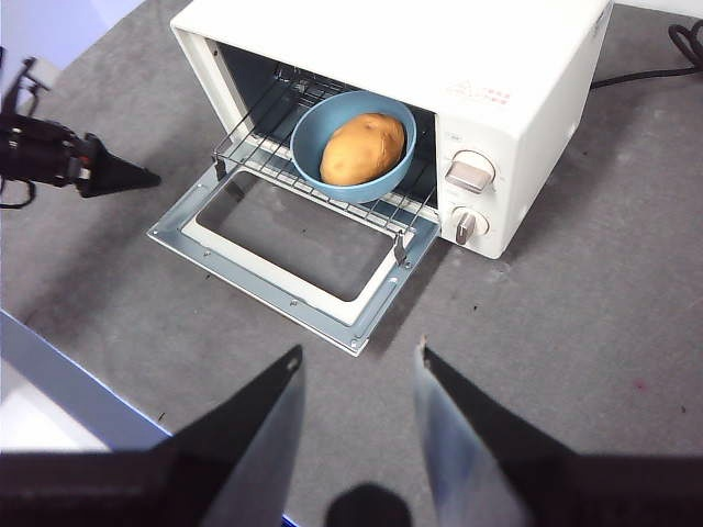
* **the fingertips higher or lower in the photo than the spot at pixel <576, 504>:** Higher
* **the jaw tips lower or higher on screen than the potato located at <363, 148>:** Lower
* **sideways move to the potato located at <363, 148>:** Right 0.3 centimetres
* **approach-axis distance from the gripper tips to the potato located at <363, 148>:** 34.0 centimetres
